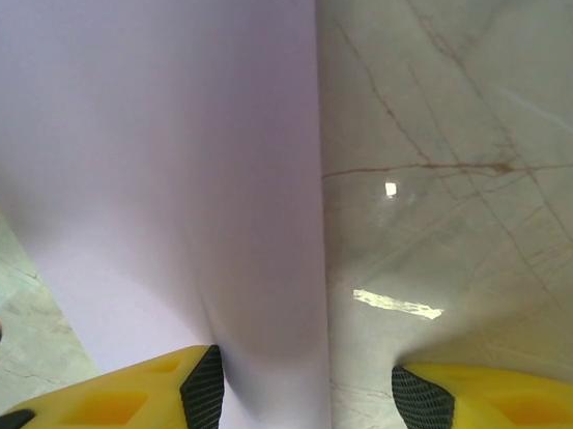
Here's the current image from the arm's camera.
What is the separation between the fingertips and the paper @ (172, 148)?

The distance from the fingertips to the paper @ (172, 148) is 0.057 m.

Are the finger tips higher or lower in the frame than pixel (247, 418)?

In the frame, the finger tips appear higher than pixel (247, 418).

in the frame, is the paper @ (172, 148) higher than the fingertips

Yes.

